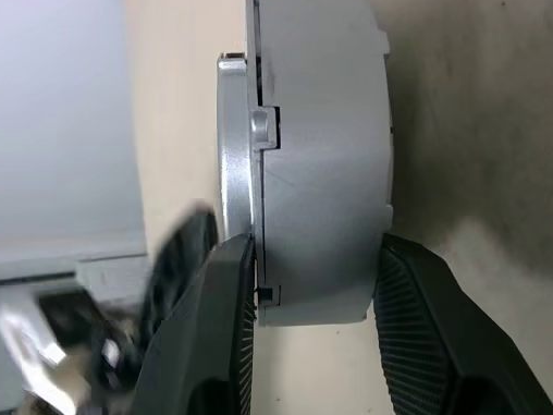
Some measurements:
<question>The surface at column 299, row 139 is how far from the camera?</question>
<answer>80 mm, roughly.</answer>
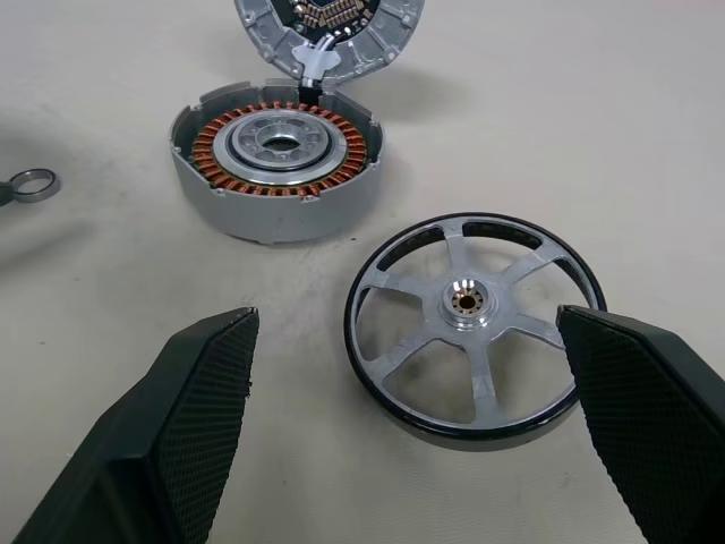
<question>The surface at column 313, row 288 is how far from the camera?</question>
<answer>180 mm, roughly.</answer>
